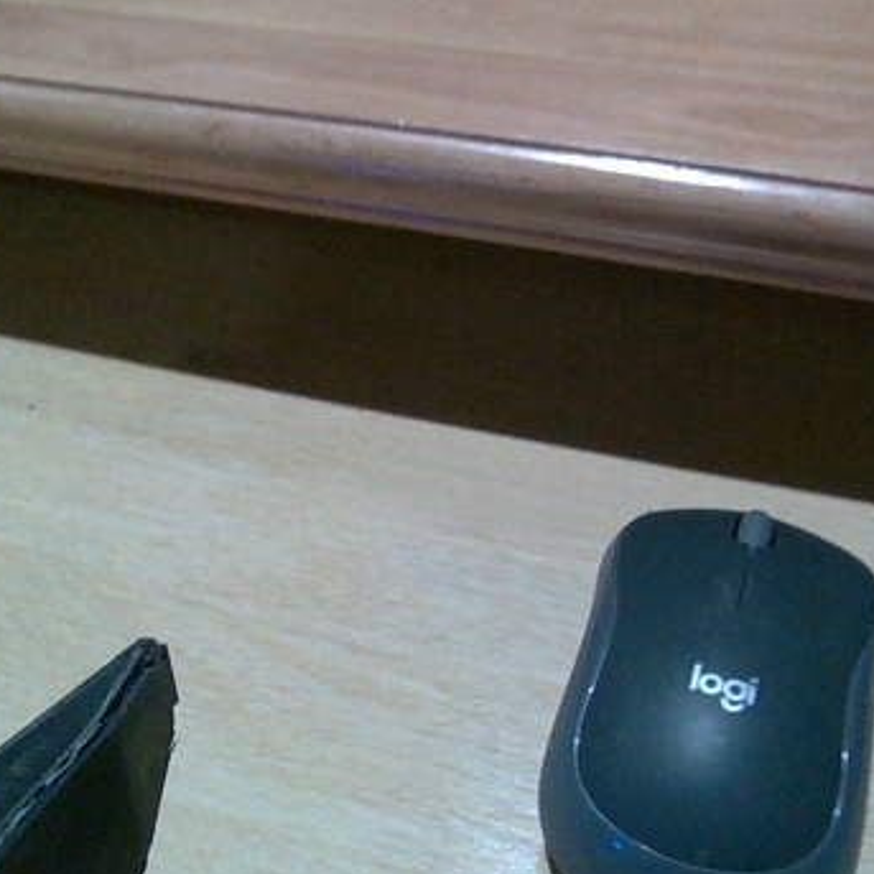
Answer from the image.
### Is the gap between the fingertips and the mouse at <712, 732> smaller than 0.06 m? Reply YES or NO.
NO

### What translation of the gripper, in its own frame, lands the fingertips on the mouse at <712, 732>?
right: 0.029 m; down: 0.058 m; forward: 0.050 m

